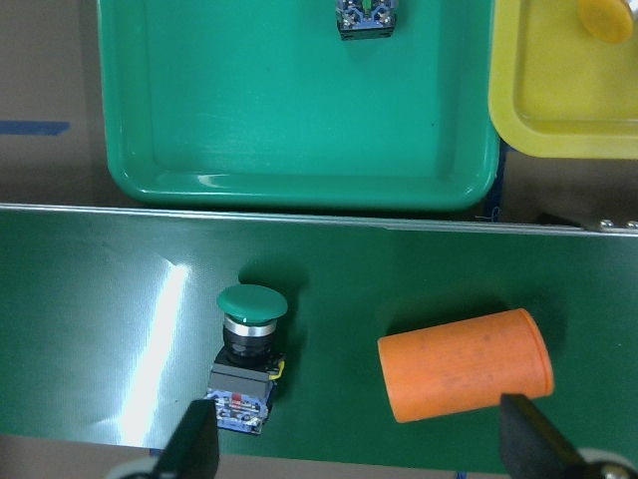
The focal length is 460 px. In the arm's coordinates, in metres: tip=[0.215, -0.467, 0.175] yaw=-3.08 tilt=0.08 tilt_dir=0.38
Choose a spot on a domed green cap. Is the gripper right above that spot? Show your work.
Domed green cap: at (255, 304)
Where the gripper would land: (356, 313)
Error right in the image ≈ -0.054 m
Error up in the image ≈ 0.010 m
Image right, in the arm's axes = (cos(yaw), sin(yaw)) = (cos(-3.08), sin(-3.08)) = (-0.998, -0.062)
Image up, in the arm's axes = (-sin(yaw), cos(yaw)) = (0.062, -0.998)
Move = error right · image right + error up · image up = -0.054 · (-0.998, -0.062) + 0.010 · (0.062, -0.998) = (0.055, -0.007) m
Target = tip + move = (0.215, -0.467) + (0.055, -0.007) = (0.270, -0.474) m
Length of the move = √(0.055² + (-0.007)²) = 0.055 m
Lined up (within 0.02 m)? 0.055 ≥ 0.02, so no
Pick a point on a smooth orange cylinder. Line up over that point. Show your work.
Smooth orange cylinder: at (451, 368)
Where the gripper would land: (356, 313)
Error right in the image ≈ 0.046 m
Error up in the image ≈ -0.017 m
Image right, in the arm's axes = (cos(yaw), sin(yaw)) = (cos(-3.08), sin(-3.08)) = (-0.998, -0.062)
Image up, in the arm's axes = (-sin(yaw), cos(yaw)) = (0.062, -0.998)
Move = error right · image right + error up · image up = 0.046 · (-0.998, -0.062) + (-0.017) · (0.062, -0.998) = (-0.047, 0.014) m
Target = tip + move = (0.215, -0.467) + (-0.047, 0.014) = (0.168, -0.453) m
Length of the move = √((-0.047)² + 0.014²) = 0.049 m
Lined up to begin with (within 0.02 m)? 0.049 ≥ 0.02, so no
